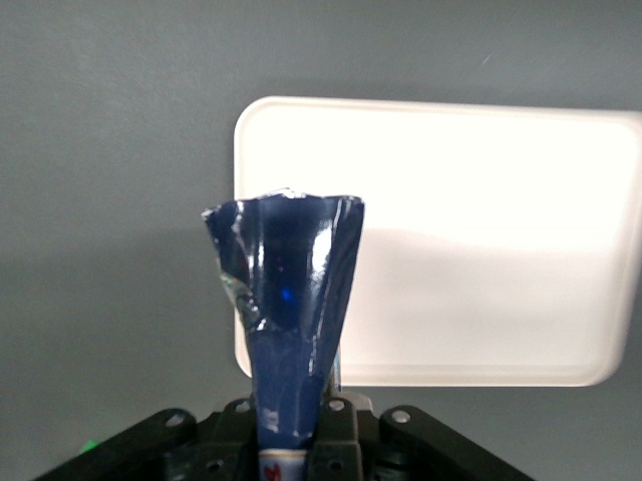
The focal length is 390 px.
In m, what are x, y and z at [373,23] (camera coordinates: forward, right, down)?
(0.291, 0.038, -0.168)

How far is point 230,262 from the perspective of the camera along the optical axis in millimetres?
108

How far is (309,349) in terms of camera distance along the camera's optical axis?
0.105m

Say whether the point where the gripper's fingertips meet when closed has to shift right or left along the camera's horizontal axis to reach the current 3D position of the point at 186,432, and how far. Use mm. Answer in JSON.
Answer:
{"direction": "left", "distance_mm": 26}

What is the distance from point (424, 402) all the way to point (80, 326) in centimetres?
31.2

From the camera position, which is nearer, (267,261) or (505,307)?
(267,261)

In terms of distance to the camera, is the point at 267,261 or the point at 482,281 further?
the point at 482,281

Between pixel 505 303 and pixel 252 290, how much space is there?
305 millimetres

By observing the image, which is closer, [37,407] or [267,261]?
[267,261]

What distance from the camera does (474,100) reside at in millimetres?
303

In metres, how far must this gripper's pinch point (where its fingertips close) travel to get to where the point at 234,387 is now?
0.208

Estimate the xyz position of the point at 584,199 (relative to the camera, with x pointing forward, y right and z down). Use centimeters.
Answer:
(32.9, 22.2, -3.9)

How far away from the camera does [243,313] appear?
10.7cm

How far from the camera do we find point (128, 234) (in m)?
0.315

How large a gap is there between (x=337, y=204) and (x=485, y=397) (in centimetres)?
33.3

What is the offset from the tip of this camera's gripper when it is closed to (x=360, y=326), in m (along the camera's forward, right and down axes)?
(0.178, 0.044, 0.018)

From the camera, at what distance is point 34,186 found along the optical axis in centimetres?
30.3

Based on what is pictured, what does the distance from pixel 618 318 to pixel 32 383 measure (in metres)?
0.529

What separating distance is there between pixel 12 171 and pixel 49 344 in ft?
0.479

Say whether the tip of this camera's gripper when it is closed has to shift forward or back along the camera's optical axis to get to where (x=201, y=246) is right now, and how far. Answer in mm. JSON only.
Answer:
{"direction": "forward", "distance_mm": 156}

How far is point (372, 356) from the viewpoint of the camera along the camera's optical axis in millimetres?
347

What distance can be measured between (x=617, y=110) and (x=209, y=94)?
324mm

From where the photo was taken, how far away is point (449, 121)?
0.305 meters

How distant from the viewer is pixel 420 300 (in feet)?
1.120

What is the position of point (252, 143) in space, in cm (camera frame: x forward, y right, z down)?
(30.1, -5.5, -7.9)
